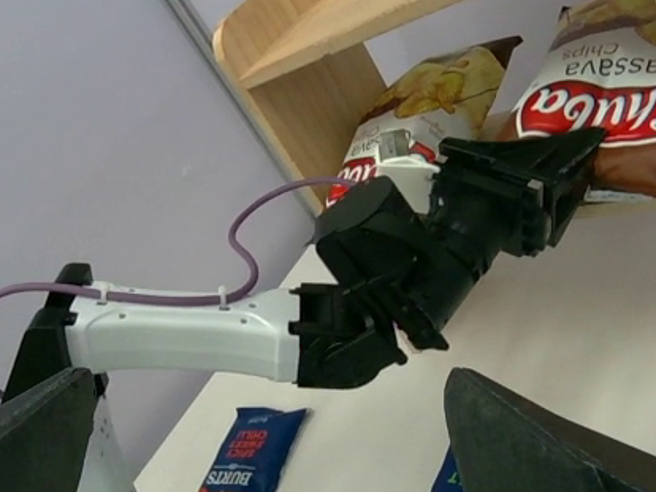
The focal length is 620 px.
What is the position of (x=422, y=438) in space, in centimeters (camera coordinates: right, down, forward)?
(11.0, 22.5, 72.0)

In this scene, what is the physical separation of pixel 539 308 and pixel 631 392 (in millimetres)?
177

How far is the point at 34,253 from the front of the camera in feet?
2.982

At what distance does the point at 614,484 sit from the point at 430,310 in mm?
372

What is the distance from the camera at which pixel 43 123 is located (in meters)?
0.936

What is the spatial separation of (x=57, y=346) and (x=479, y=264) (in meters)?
0.320

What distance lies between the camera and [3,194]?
884 mm

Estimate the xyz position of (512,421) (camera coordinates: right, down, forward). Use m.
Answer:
(0.032, 0.031, 0.109)

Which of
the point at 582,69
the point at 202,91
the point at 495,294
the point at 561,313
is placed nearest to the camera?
the point at 582,69

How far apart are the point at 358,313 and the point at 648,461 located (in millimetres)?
372

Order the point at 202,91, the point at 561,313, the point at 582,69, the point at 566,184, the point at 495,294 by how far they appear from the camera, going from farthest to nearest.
the point at 202,91 > the point at 495,294 > the point at 561,313 > the point at 582,69 > the point at 566,184

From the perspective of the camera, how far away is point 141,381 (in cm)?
102.2

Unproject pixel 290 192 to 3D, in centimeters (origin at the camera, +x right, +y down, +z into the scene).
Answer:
(-7.9, -10.8, 129.7)

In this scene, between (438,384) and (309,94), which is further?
(438,384)

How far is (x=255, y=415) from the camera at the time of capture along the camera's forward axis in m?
0.892

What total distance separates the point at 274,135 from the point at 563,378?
1.345 feet

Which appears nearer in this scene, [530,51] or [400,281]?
[400,281]

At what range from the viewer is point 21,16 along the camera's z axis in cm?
92.4

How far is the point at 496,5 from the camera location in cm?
86.1

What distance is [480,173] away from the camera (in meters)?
0.490

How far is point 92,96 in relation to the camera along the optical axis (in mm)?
997

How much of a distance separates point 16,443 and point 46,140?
37.01 inches

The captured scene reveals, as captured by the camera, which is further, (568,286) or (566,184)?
(568,286)
